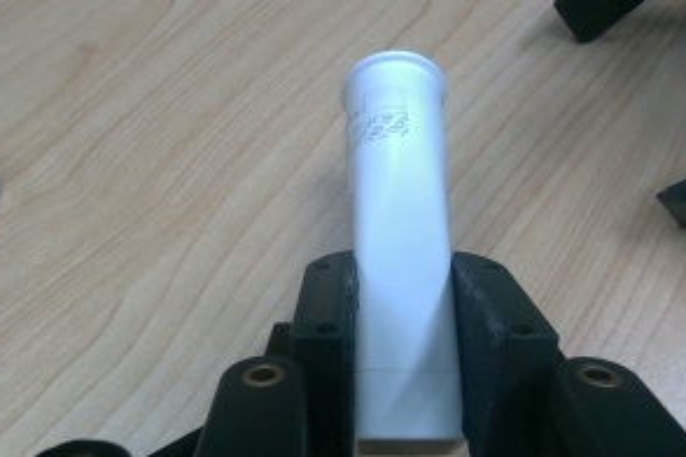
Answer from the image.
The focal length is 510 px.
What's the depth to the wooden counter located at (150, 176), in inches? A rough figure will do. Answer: Estimated at 6 inches.
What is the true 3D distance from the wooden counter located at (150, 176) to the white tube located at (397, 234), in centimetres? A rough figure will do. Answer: Somewhere around 10 centimetres.
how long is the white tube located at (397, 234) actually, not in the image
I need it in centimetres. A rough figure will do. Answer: Approximately 7 centimetres.
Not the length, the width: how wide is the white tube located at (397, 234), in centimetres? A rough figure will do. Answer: I'd estimate 2 centimetres.
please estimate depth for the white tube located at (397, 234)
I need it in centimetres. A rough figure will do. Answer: Close to 9 centimetres.
